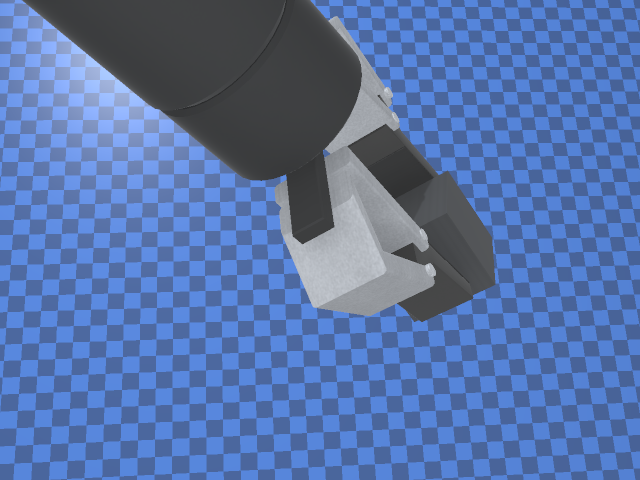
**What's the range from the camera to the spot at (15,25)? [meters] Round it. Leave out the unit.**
0.57

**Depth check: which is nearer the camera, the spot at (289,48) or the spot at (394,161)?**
spot at (289,48)

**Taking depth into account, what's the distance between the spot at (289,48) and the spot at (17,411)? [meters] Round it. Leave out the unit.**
0.35

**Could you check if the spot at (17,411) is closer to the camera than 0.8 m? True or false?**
True

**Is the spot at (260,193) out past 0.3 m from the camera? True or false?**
True

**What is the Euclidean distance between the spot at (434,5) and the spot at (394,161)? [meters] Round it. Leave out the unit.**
0.32

